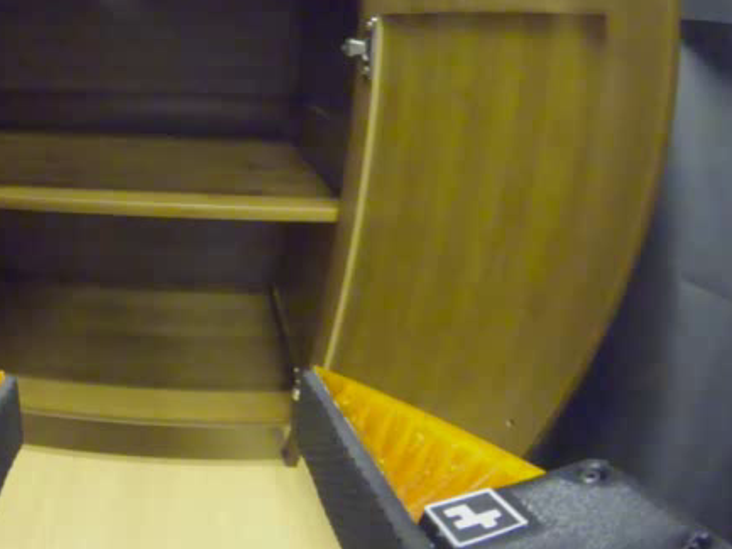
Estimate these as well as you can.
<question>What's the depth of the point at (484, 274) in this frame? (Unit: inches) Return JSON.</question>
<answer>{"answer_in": 12.0}</answer>
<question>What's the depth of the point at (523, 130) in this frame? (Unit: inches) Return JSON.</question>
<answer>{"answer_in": 10.3}</answer>
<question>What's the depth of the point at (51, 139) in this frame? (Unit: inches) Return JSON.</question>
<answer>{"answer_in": 21.7}</answer>
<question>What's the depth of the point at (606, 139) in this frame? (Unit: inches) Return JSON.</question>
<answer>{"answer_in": 8.4}</answer>
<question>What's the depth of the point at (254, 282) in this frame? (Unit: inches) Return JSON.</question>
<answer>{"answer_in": 34.0}</answer>
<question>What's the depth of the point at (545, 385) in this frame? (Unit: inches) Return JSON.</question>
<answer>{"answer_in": 10.3}</answer>
